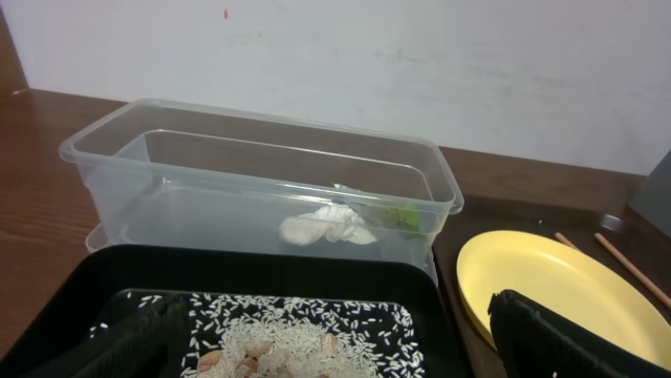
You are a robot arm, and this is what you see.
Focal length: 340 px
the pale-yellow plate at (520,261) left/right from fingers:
19.4 cm right
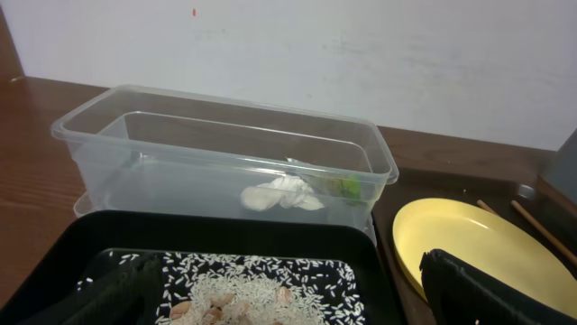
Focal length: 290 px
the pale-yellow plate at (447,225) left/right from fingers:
19.4 cm right
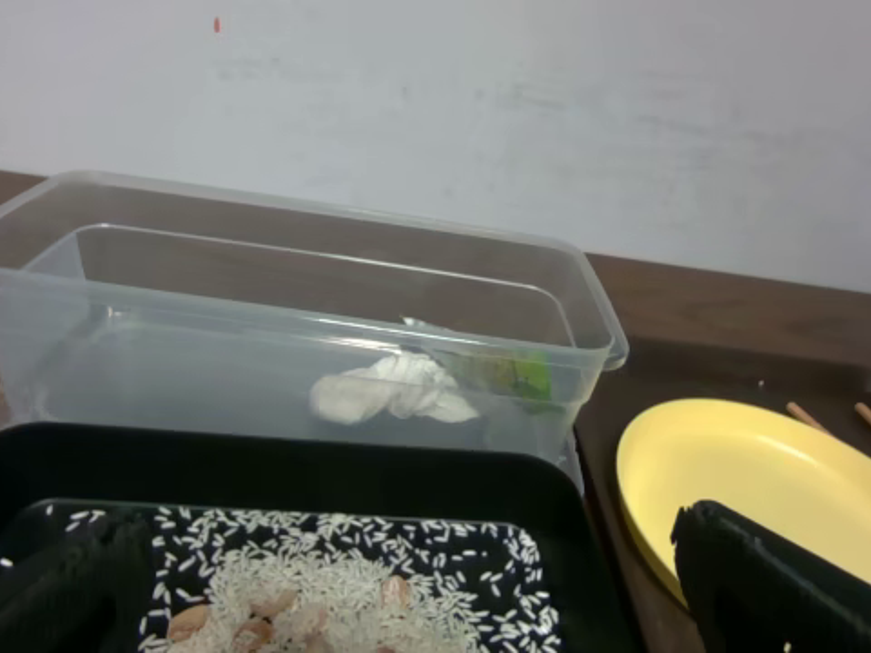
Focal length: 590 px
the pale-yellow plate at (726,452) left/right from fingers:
19.5 cm right
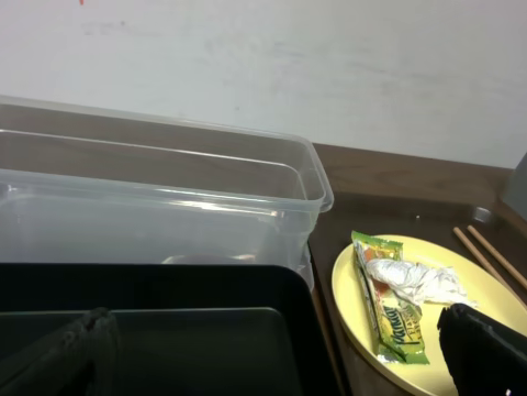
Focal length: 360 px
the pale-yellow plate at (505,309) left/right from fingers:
21.4 cm right
